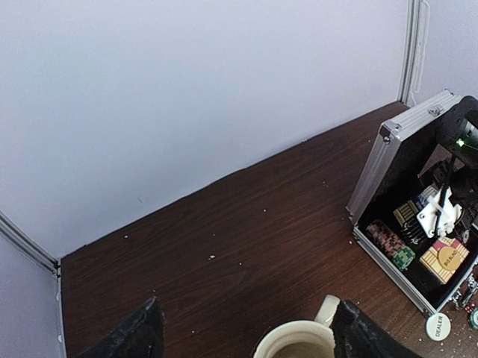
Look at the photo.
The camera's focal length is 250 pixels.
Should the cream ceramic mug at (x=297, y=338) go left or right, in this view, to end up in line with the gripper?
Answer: left
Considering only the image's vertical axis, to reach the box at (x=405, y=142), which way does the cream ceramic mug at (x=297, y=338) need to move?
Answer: up
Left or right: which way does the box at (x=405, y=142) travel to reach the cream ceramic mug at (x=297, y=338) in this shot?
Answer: left
